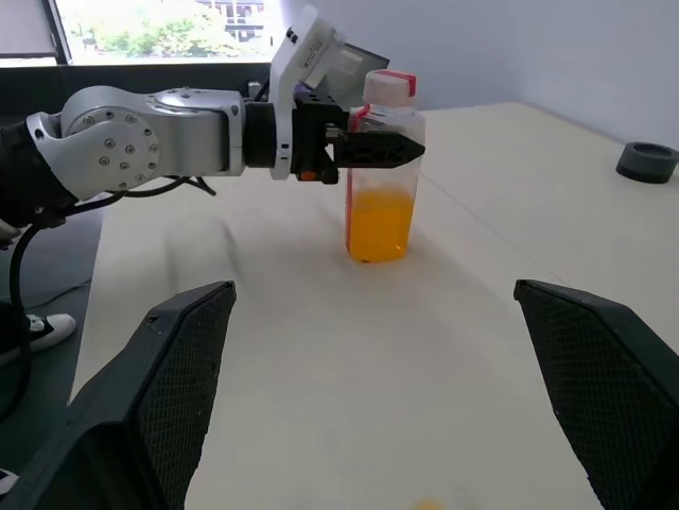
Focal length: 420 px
- What is the true 3D distance from the spot at 477,269 to the spot at 587,298, in meters? Leave out the unit.
= 0.304
- What is the Euclidean distance between the spot at 608,493 and the spot at 306,210, in meters? Leave out the unit.
= 0.403
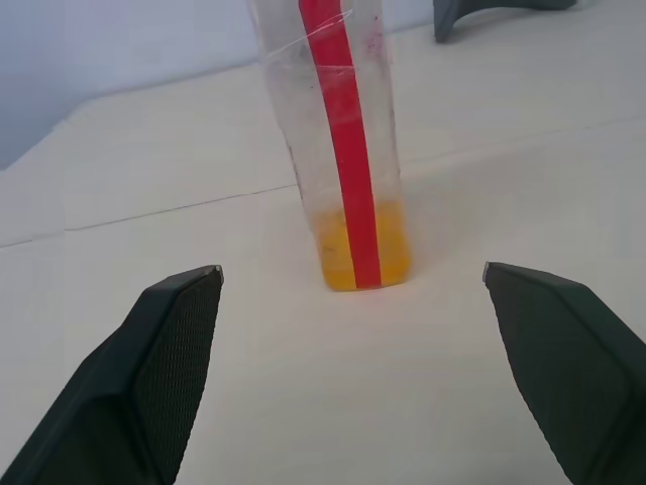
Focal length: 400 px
- What is the true 3D distance from the spot at 323,229 to the spot at 343,64, in meters? Leave out the unit.
= 0.074
- What is the Euclidean distance between the spot at 546,426 and the spot at 539,398, in meters? Leave out the unit.
= 0.005
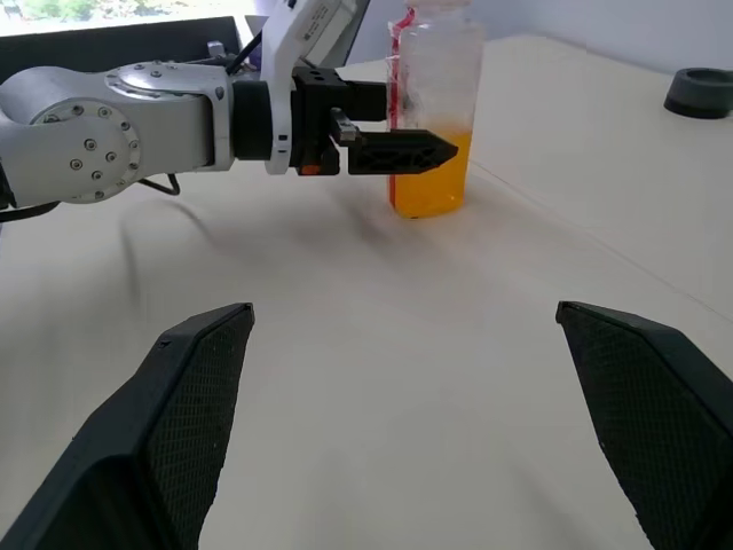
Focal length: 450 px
- What is the true 3D distance from the spot at 236,88 to the spot at 168,212, in meters? Leave out the unit.
= 0.166
- What is the Euclidean distance between the spot at 188,383 and the spot at 178,118, in meters? Leave out the unit.
= 0.231
